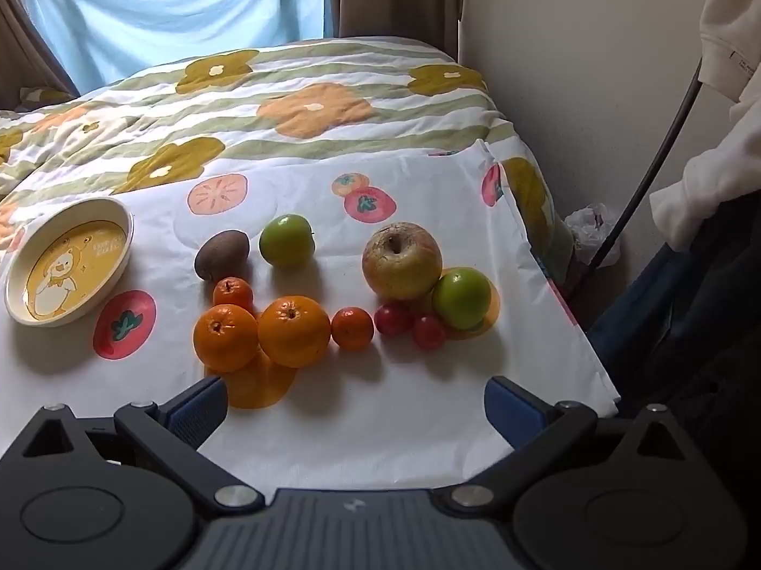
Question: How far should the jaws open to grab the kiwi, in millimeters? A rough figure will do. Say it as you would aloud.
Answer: fifty-eight millimetres

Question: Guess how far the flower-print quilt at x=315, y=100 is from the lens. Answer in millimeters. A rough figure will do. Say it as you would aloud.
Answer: nine hundred eighty-one millimetres

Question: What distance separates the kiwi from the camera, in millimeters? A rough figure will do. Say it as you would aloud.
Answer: three hundred seventy-nine millimetres

